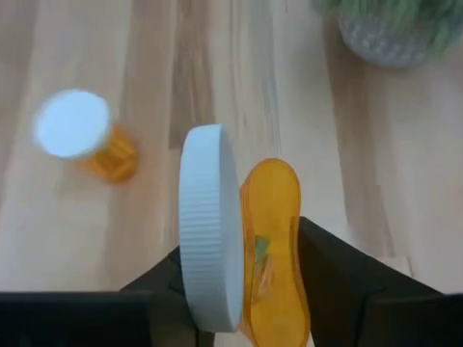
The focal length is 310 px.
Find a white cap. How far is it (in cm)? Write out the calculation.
Location: (73, 119)
Edge pixels: (35, 124), (110, 124)
Size in the image = 110 − 35 = 75 px
Actual size ≈ 4.6 cm
Depth = focal length × actual size ÷ size in the image = 310 × 4.6 ÷ 75 = 19.0 cm
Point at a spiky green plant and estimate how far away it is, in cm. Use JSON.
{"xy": [442, 18], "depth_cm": 17.1}
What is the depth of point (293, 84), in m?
0.257
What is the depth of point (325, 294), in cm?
7.6
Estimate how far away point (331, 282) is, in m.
0.072
